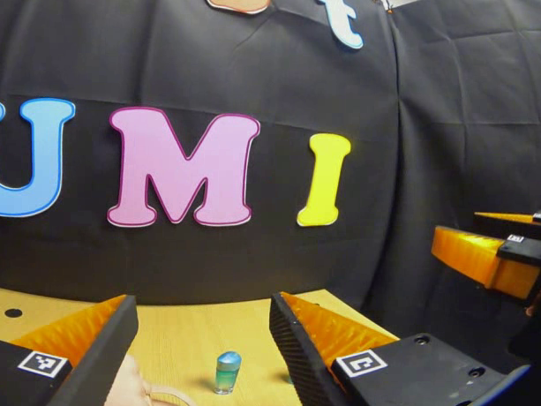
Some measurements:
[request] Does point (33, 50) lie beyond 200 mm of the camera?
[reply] Yes
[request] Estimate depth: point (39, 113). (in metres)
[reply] It's 0.437 m away.
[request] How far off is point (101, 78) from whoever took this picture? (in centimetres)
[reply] Approximately 48.9 cm.
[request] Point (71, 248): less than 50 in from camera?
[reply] Yes
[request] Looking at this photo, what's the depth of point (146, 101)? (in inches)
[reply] 21.9 in.
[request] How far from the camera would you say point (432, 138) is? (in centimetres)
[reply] Roughly 86.8 cm from the viewpoint.
